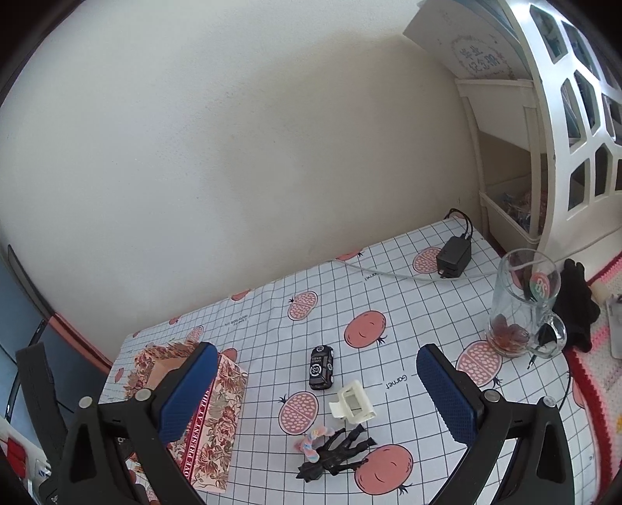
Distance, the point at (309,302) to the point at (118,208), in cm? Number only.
61.6

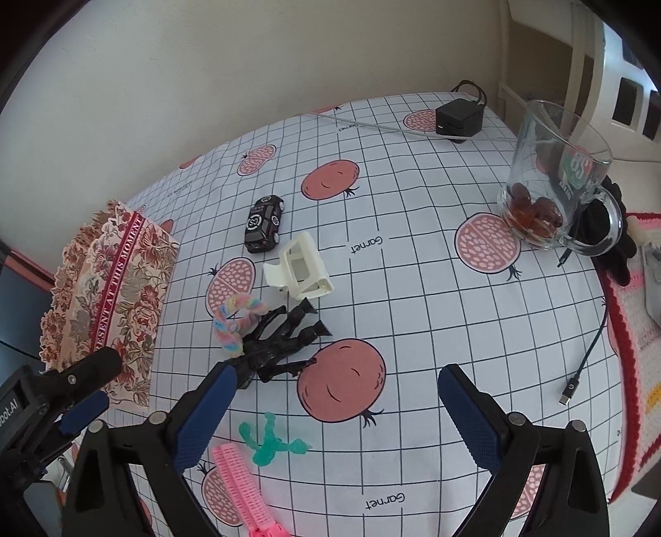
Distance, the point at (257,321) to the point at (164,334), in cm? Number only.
14.2

